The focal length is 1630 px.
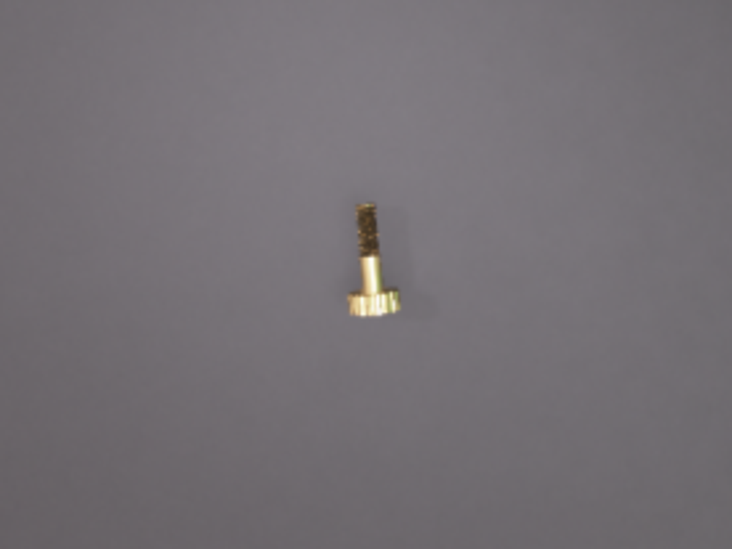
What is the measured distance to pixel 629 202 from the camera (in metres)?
0.304

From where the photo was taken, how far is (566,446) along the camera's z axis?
0.310 meters

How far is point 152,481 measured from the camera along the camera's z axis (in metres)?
0.309

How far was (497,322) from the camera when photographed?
306 mm

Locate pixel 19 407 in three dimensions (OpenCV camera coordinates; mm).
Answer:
(-65, 25, 306)

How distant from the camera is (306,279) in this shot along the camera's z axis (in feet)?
0.997

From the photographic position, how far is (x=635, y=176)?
11.92 inches

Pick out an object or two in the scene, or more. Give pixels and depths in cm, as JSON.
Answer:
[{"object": "bolt", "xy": [372, 285], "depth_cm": 29.8}]

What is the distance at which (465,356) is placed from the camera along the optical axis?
1.007 feet

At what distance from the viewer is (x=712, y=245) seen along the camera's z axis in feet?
1.001
